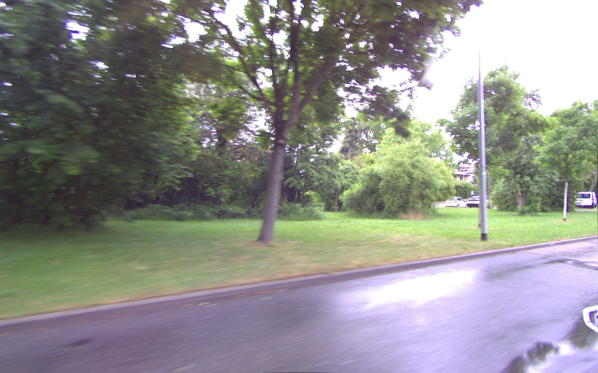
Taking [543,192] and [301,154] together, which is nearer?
[301,154]

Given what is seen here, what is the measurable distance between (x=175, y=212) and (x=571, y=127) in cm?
2182

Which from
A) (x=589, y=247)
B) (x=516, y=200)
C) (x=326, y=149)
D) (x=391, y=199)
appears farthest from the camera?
(x=516, y=200)

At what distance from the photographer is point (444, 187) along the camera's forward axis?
25596mm

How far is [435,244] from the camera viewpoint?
26.3 feet

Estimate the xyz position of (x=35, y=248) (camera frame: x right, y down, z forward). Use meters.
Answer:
(-5.59, 1.22, 6.46)

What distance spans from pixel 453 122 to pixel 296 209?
9.53 m

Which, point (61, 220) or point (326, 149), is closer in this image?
point (61, 220)

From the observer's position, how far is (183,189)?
61.1 feet

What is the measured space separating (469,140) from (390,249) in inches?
284

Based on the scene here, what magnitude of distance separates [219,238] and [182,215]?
985 cm

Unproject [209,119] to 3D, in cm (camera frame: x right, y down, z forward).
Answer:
(-548, -396, 1832)

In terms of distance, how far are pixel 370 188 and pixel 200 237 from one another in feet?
57.2

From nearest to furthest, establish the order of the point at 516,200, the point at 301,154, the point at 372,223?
the point at 372,223, the point at 301,154, the point at 516,200

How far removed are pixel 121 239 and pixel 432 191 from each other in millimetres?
20174

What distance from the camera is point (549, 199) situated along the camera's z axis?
94.8ft

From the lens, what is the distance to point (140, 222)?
14516 mm

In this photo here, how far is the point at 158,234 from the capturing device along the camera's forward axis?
9003mm

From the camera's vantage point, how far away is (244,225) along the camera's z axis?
13.1 meters

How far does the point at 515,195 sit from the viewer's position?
24.0 meters

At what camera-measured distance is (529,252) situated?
26.0 ft

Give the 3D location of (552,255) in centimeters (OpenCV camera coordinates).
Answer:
(629, 160, 769)

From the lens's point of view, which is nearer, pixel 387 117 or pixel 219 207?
pixel 387 117
